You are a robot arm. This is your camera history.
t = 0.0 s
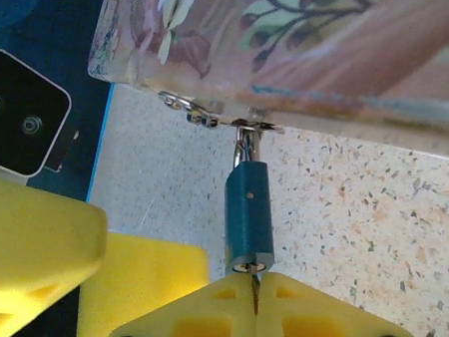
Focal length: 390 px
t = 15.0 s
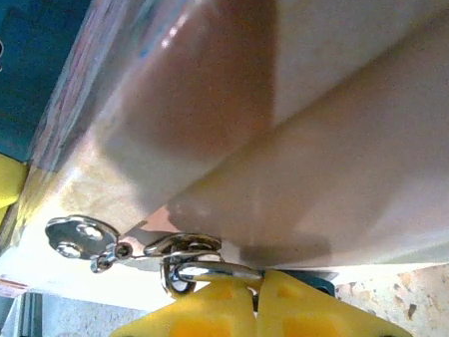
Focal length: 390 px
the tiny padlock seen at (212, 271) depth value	9 cm.
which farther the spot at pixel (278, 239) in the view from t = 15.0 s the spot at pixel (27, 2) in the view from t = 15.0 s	The spot at pixel (27, 2) in the view from t = 15.0 s.
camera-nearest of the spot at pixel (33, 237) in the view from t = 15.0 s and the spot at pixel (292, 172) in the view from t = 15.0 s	The spot at pixel (292, 172) in the view from t = 15.0 s.
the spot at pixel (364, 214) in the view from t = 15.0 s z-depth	7 cm.
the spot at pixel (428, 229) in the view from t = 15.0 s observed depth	8 cm.
